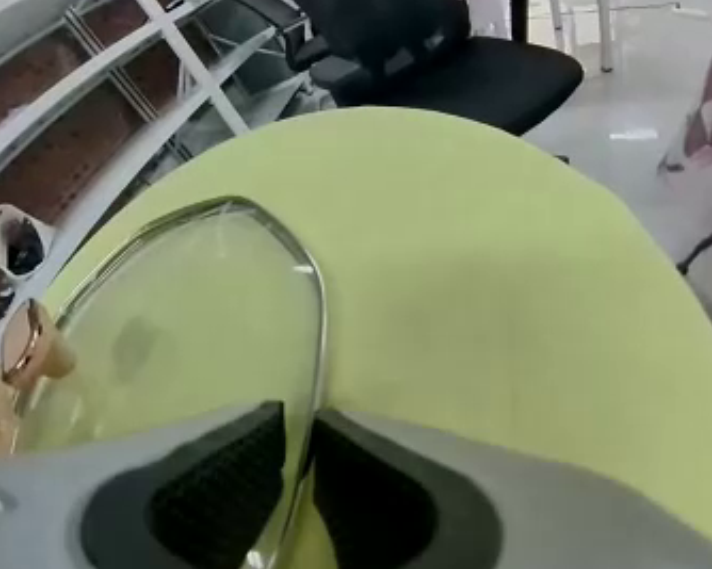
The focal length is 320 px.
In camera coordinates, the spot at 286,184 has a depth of 0.21 meters.
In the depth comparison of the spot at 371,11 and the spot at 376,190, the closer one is the spot at 376,190.
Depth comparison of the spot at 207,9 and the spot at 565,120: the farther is the spot at 207,9.
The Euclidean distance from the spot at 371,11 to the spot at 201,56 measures 1.95 meters.
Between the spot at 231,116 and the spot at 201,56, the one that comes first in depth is the spot at 231,116.
